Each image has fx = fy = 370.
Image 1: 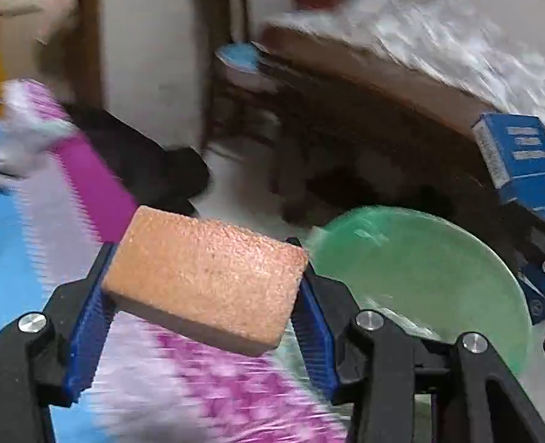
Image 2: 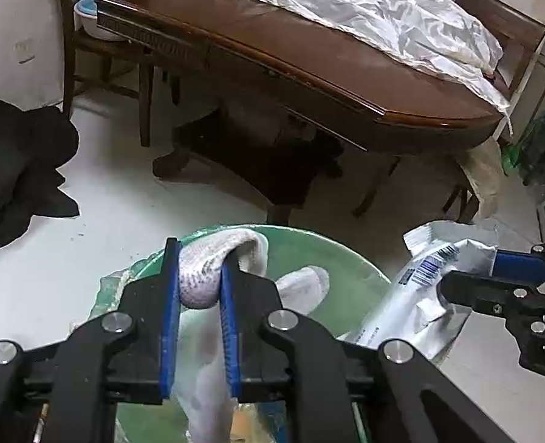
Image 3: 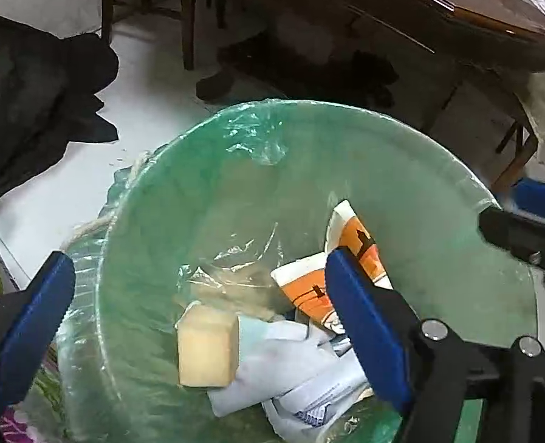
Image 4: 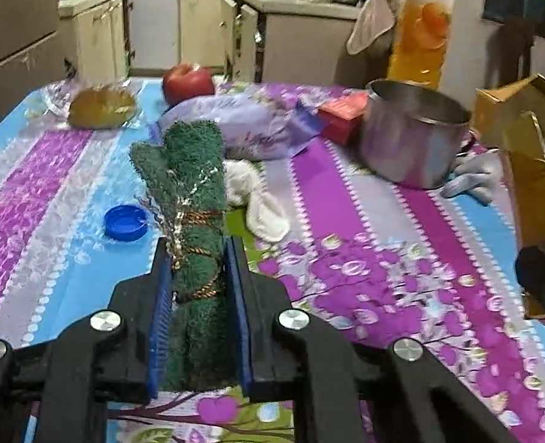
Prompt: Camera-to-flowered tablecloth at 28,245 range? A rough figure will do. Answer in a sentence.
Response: The flowered tablecloth at 28,245 appears at a camera distance of 28 centimeters.

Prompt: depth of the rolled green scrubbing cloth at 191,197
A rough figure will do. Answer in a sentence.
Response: The camera sees the rolled green scrubbing cloth at 191,197 at a depth of 12 centimeters.

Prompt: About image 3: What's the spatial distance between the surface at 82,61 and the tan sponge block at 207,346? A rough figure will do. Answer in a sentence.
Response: Measured point to point, the surface at 82,61 and the tan sponge block at 207,346 are 134 centimeters apart.

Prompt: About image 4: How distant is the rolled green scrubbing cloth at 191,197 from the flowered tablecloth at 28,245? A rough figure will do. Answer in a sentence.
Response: Measured point to point, the flowered tablecloth at 28,245 and the rolled green scrubbing cloth at 191,197 are 25 centimeters apart.

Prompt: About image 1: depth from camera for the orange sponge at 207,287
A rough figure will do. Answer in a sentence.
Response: In camera coordinates, the orange sponge at 207,287 has a depth of 9 centimeters.

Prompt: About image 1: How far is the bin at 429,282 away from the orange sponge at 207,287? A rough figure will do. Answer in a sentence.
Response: The direct distance between the bin at 429,282 and the orange sponge at 207,287 works out to 41 centimeters.

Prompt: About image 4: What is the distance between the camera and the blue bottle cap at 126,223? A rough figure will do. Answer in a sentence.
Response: The blue bottle cap at 126,223 is at a depth of 32 centimeters.

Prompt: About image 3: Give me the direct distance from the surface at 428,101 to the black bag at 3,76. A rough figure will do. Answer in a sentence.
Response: The distance of the surface at 428,101 from the black bag at 3,76 is about 161 centimeters.

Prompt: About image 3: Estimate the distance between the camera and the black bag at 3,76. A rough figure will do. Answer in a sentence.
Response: Relative to the camera, the black bag at 3,76 sits at a depth of 85 centimeters.

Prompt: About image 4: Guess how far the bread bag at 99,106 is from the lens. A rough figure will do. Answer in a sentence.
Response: The distance from the camera to the bread bag at 99,106 comes out to 44 centimeters.

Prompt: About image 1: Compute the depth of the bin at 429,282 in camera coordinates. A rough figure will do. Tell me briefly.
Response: The depth of the bin at 429,282 is 44 centimeters.

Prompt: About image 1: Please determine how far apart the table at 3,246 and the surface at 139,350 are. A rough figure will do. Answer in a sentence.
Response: Going straight from the table at 3,246 to the surface at 139,350 covers 17 centimeters.

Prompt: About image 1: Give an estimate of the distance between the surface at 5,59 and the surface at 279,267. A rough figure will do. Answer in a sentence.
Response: A straight line from the surface at 5,59 to the surface at 279,267 would be 165 centimeters long.

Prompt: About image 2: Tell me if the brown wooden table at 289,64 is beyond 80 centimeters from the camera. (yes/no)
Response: No

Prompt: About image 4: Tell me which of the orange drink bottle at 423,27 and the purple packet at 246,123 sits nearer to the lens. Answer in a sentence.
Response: Comparing the orange drink bottle at 423,27 with the purple packet at 246,123, the nearer to the camera is the purple packet.

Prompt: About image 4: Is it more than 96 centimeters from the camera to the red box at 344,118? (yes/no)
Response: No

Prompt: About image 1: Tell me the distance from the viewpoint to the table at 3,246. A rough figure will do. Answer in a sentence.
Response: From the lens, the table at 3,246 is about 28 centimeters away.

